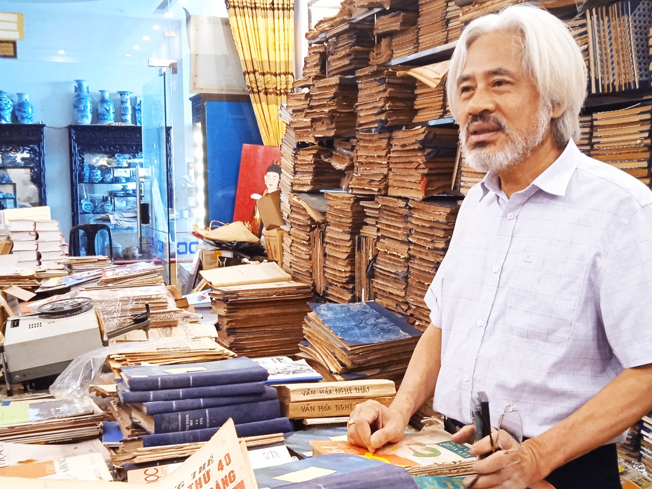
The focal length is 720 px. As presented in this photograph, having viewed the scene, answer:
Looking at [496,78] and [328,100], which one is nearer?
[496,78]

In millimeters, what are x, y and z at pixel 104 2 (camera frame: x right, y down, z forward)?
(-2305, -2533, 7724)

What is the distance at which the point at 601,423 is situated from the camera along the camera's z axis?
1390 millimetres

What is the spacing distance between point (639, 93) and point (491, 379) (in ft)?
4.44

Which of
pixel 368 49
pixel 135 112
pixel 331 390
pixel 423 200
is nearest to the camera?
pixel 331 390

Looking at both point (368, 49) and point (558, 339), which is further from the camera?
point (368, 49)

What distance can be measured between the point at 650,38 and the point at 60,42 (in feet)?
22.4

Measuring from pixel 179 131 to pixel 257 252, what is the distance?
2.01 metres

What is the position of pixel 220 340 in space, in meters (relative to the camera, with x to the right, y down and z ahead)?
(-0.64, 0.59, 4.46)

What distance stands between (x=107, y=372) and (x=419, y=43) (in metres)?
2.16

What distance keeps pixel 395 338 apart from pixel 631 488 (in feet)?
3.77

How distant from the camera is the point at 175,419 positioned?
1.72 meters

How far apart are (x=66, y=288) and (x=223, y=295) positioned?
0.88 meters

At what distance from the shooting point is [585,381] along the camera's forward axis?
151 cm

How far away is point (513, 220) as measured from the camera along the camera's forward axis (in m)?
1.68

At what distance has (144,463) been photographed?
5.34 ft

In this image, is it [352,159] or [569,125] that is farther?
[352,159]

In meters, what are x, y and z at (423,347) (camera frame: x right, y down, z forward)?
(0.26, 0.27, 1.91)

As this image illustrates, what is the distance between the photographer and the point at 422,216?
345 centimetres

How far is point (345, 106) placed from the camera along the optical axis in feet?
15.1

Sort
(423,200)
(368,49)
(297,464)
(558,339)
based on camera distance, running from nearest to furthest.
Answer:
1. (297,464)
2. (558,339)
3. (423,200)
4. (368,49)

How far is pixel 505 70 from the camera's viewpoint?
1682mm

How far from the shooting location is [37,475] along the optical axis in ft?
5.16
